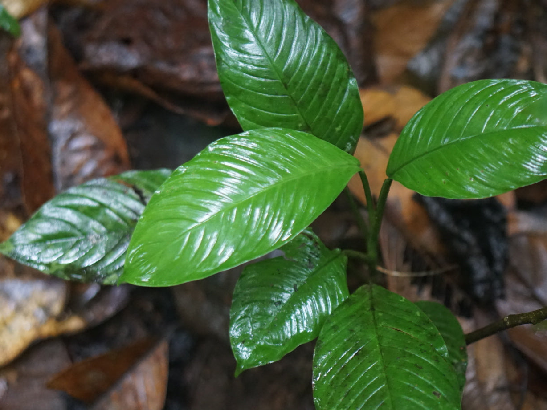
Is the thin stick at pixel (531, 316) more than 700 millimetres from where the picture was taken? (Y/N)
=> N
Is the glossy green leaf at pixel (235, 205) more than 170 millimetres from where the picture was taken? (Y/N)
=> Y
Is point (81, 227) more than 670 millimetres from where the picture was taken? (Y/N)
=> N
Is point (496, 164) more than 150 millimetres from where the picture was taken? (Y/N)
=> Y
Is point (139, 178) more than 200 millimetres from where the picture was taken? (Y/N)
=> Y
Is point (144, 274) more than 160 millimetres from where the picture was taken? (Y/N)
=> Y
distance the thin stick at pixel (531, 316) and the glossy green leaf at pixel (235, 205)
[mm]
=> 188 millimetres
